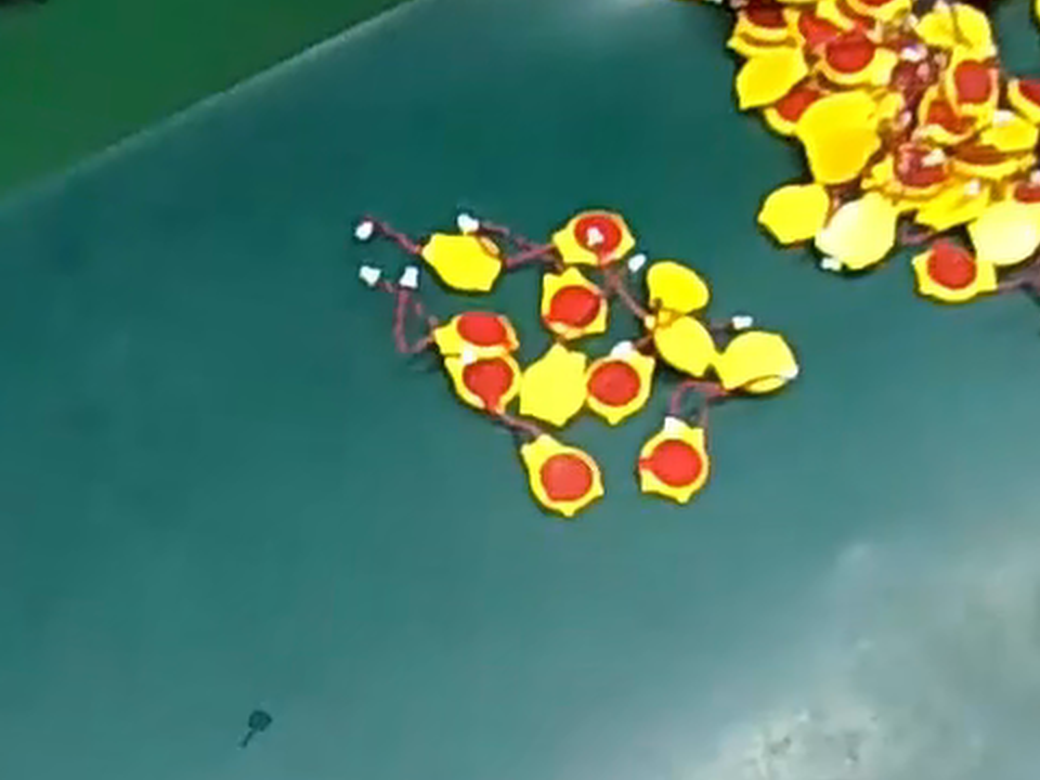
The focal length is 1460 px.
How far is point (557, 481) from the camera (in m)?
0.429
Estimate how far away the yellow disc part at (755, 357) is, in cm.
44.9
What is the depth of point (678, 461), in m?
0.431
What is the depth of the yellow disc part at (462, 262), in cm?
46.2
